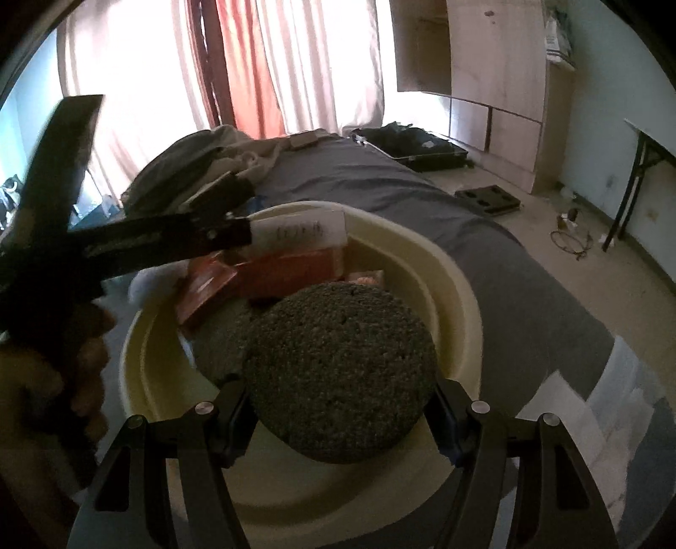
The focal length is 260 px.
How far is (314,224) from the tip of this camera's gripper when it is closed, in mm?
102

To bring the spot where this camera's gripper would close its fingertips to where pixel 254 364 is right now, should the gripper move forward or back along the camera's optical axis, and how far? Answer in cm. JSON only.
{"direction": "back", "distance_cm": 4.5}

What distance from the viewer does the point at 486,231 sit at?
26.2 centimetres

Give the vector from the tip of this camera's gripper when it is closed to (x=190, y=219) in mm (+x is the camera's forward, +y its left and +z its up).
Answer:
(14, 93, 82)

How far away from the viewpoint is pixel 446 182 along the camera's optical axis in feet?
4.258

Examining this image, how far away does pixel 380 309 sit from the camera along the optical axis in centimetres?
8.9

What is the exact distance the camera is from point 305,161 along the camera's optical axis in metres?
0.433

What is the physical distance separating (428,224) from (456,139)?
5.704 feet

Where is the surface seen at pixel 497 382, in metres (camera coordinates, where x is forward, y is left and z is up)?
(0.155, -0.116, -0.066)

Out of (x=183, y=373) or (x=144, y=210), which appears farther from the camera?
(x=144, y=210)

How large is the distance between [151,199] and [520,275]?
22.44 inches

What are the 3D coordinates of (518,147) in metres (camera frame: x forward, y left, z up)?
(1.082, -1.066, 0.846)

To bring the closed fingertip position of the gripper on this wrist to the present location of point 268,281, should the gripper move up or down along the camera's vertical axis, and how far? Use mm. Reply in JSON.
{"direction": "up", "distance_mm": 43}

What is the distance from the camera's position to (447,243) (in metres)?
0.254

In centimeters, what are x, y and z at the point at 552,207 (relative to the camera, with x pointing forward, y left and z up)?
(106.6, -124.9, 48.1)

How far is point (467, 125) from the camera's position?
52.50 inches

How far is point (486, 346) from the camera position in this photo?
0.579 ft

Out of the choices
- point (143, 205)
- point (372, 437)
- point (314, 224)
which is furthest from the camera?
point (143, 205)

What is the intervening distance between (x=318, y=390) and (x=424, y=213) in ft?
0.883

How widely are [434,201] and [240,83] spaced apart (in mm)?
1439

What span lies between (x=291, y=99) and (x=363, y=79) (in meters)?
0.570

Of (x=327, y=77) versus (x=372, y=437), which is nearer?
(x=372, y=437)

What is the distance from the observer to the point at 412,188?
1.083 feet

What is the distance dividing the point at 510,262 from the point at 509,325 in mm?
80

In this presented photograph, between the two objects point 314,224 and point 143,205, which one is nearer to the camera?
point 314,224

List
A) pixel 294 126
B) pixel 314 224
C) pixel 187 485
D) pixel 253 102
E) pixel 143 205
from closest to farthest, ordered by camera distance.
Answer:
pixel 187 485 → pixel 314 224 → pixel 143 205 → pixel 253 102 → pixel 294 126

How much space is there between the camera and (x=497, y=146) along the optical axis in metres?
1.212
